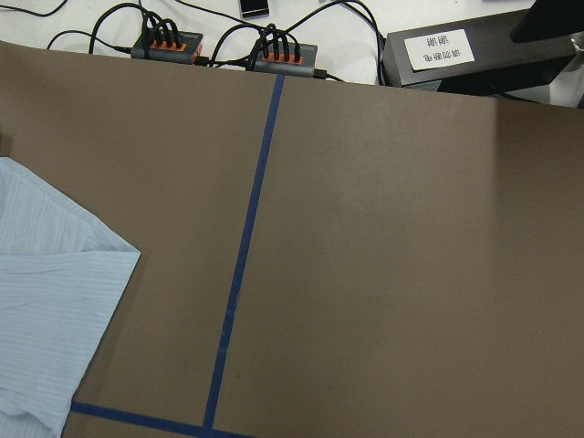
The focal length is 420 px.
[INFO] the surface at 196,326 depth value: 44 centimeters
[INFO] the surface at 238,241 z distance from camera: 46 centimeters
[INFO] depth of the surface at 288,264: 45 centimeters
